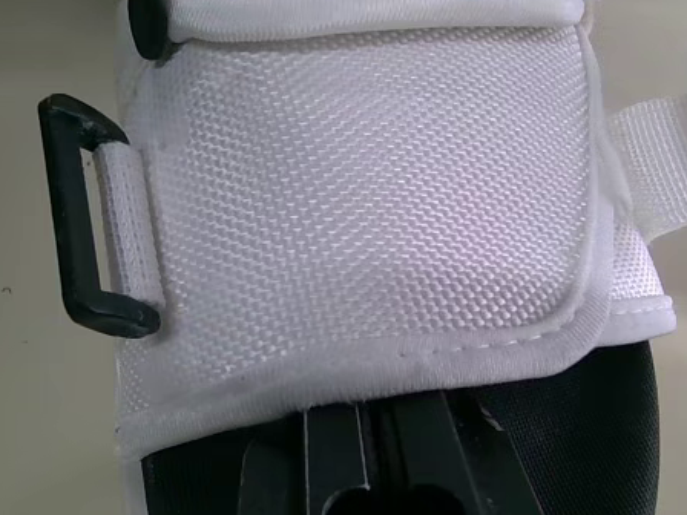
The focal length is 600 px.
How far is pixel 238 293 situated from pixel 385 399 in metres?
0.024

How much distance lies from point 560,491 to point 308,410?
0.043 meters

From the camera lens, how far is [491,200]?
0.272ft

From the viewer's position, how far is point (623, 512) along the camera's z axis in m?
0.089

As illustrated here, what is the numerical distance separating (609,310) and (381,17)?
5.2 centimetres

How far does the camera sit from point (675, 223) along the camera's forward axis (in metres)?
0.107

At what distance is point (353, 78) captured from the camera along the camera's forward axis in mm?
86

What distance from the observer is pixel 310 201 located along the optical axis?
7.9 cm

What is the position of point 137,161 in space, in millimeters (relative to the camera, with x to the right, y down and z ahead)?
(-31, -14, 88)

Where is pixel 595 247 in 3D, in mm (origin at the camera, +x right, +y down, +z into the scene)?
(35, -1, 85)

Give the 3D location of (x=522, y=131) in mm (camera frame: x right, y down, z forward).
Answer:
(26, -18, 89)

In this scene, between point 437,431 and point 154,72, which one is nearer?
point 437,431

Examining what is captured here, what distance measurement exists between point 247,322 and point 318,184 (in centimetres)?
2.0

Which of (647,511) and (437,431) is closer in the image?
(437,431)

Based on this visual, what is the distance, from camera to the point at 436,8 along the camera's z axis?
90 millimetres

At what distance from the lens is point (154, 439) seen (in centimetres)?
7.8

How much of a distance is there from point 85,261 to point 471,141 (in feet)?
0.178

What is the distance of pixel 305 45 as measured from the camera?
87 millimetres

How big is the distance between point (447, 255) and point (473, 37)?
0.037m

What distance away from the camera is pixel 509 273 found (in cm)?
7.8
